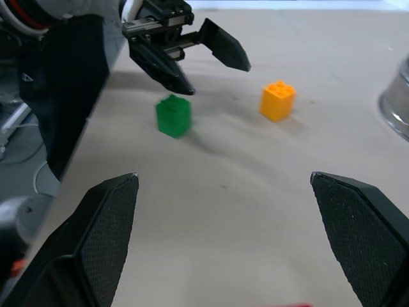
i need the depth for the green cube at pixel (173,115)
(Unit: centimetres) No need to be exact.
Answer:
Somewhere near 27 centimetres.
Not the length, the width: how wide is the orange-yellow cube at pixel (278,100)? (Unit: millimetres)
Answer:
41 millimetres wide.
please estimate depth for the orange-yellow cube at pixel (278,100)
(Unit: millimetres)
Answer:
Its depth is about 306 millimetres.
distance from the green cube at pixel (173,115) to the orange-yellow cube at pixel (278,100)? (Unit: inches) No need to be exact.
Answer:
Best guess: 5 inches.
